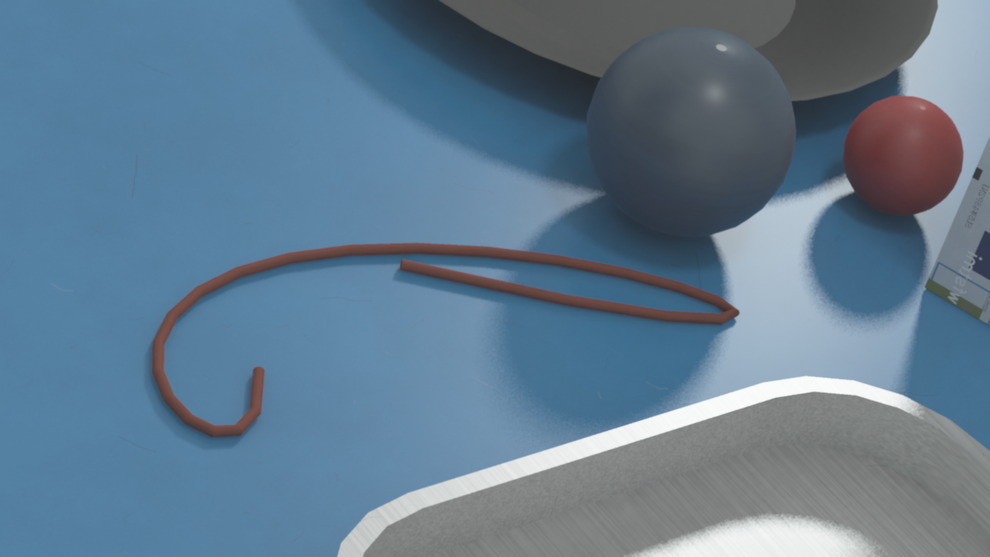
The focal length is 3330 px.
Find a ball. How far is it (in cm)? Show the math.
Location: (691, 131)
Endpoints: (657, 231), (724, 32)
Apparent span = sqrt((724 - 657)**2 + (231 - 32)**2) = 210 px
Physical span ~ 6.6 cm
Depth = focal length * physical span / apparent span = 3330 * 6.6 / 210 = 104.7 cm
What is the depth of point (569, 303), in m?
1.028
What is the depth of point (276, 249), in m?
1.015
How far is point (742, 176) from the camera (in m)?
1.036
